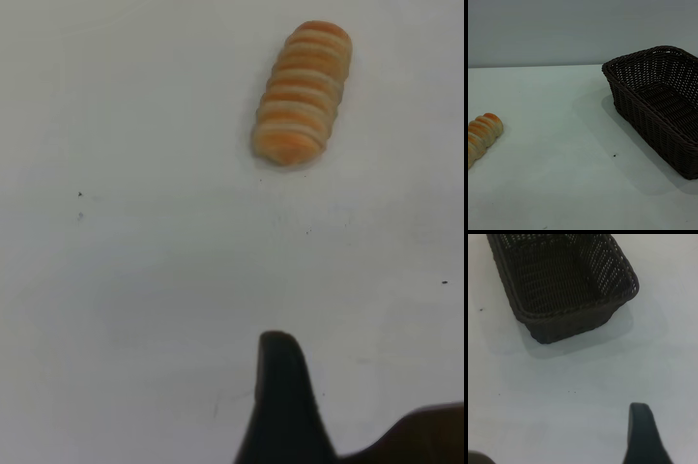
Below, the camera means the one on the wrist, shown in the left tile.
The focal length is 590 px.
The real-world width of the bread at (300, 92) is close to 6.5 centimeters.
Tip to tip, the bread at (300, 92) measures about 14.1 centimeters.
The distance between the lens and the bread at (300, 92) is 49.3 centimeters.
